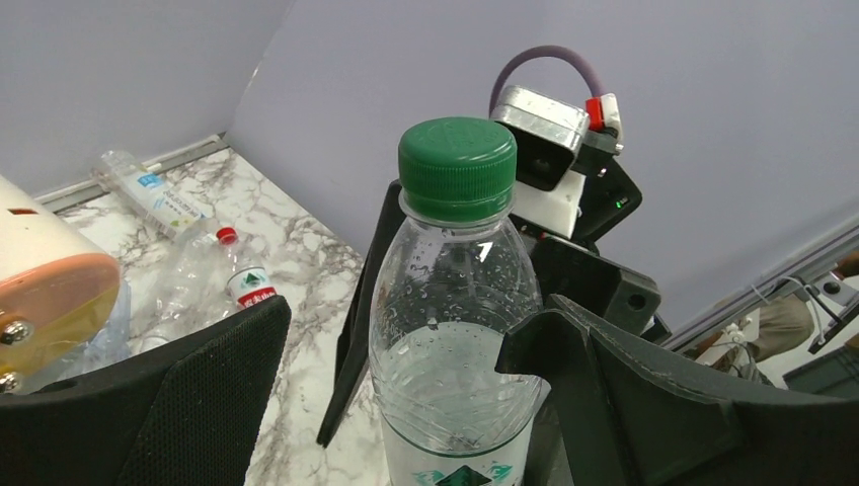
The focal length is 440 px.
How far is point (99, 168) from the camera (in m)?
0.663
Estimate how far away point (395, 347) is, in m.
0.135
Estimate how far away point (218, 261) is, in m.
0.730
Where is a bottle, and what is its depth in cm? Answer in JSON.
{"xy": [457, 291], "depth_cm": 12.6}
